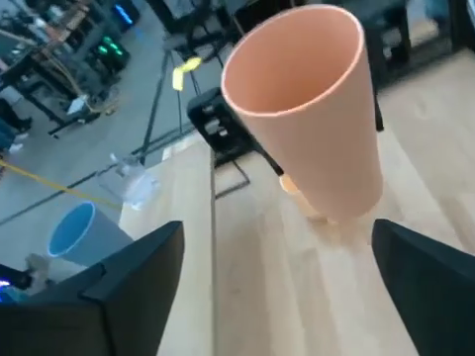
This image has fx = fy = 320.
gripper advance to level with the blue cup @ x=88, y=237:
25.0 cm
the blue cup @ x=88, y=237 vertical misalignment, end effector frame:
14.6 cm down
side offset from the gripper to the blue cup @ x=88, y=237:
21.2 cm to the left
